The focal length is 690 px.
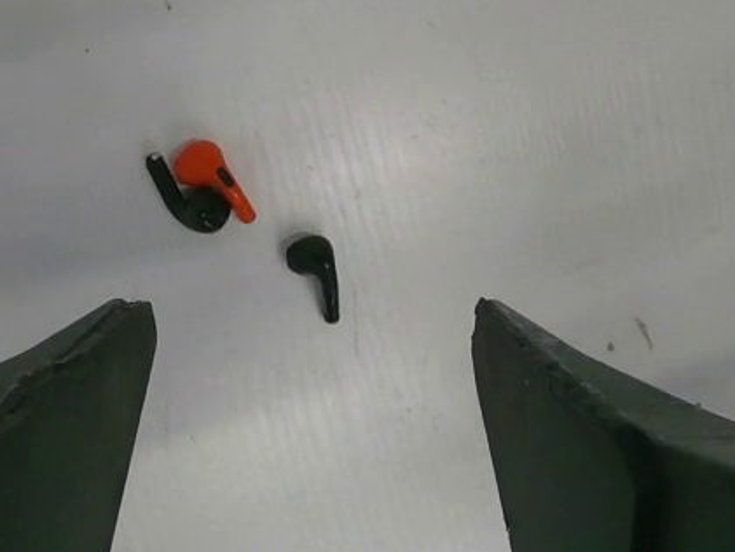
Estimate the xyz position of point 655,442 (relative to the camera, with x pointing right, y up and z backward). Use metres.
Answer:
(0.030, -0.017, -0.076)

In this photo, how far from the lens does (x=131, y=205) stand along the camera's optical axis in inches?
8.58

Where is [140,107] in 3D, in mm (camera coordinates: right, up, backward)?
(-74, 55, -214)

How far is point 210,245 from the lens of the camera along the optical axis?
22.8cm

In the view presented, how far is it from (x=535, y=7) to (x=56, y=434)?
0.221 meters

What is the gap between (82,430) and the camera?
108 millimetres

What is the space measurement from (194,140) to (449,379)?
0.129m

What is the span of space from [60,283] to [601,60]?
0.211m

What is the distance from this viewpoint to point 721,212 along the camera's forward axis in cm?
28.9

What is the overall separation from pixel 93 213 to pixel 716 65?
0.243 metres

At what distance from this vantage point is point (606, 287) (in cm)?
27.8

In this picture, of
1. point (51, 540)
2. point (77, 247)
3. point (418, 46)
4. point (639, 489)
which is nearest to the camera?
point (639, 489)

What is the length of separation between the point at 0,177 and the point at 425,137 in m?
0.143

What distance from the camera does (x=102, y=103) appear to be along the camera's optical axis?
21.0cm

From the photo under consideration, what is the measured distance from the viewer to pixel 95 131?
0.691ft

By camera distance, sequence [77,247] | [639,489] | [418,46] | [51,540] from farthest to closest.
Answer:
[418,46], [77,247], [51,540], [639,489]

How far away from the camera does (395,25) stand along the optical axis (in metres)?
0.234

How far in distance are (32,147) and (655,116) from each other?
22.8 centimetres

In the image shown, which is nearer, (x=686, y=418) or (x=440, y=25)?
(x=686, y=418)

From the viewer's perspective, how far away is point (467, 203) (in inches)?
10.00

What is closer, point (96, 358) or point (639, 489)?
point (639, 489)

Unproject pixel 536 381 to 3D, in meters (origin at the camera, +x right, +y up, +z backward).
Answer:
(0.025, -0.016, -0.108)

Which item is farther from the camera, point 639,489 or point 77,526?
point 77,526
